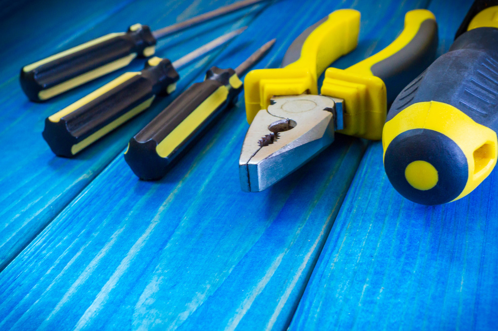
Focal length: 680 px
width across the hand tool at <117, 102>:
1.8cm
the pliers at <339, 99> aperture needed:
4.7cm
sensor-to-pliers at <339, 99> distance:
25.4cm
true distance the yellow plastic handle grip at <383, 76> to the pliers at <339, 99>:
2.2cm
